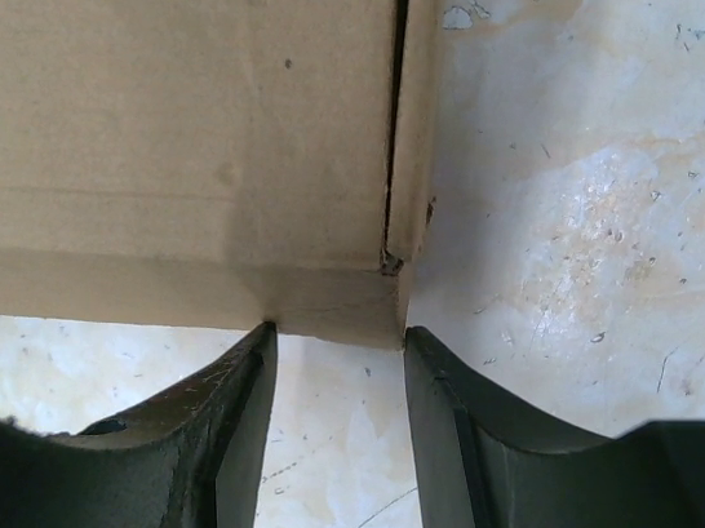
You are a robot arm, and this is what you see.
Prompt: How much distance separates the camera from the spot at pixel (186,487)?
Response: 6.5 centimetres.

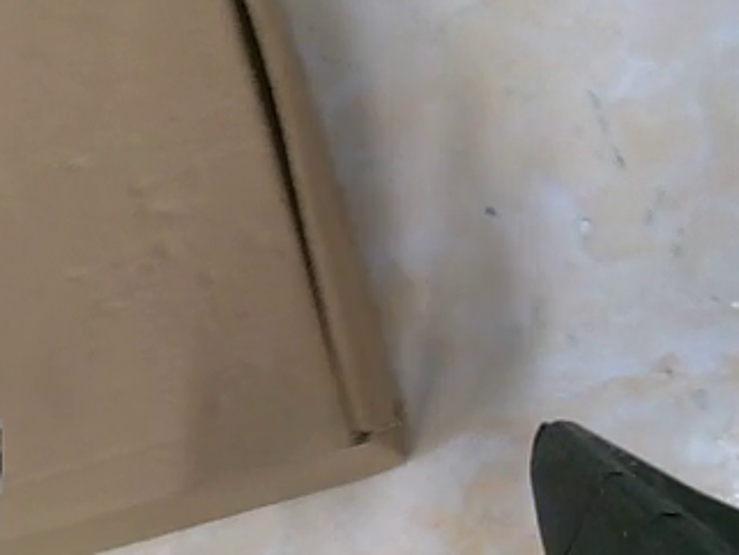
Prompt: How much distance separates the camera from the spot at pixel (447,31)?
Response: 27.6 centimetres.

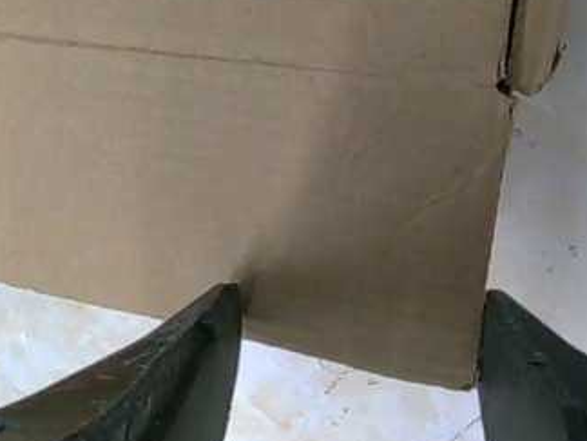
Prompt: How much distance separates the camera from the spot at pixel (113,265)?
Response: 16.1 centimetres.

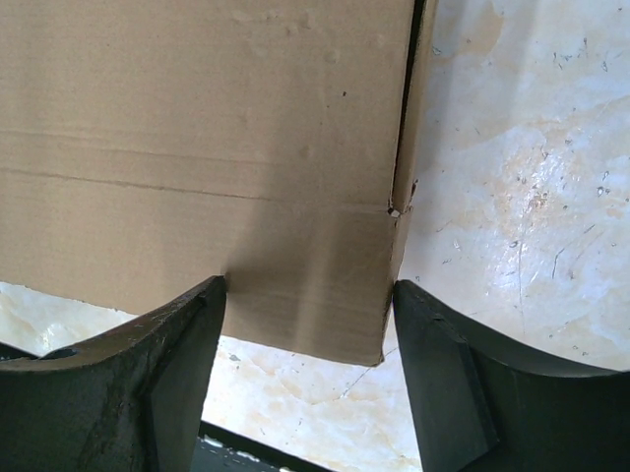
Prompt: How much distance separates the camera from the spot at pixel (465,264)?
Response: 19.9 centimetres.

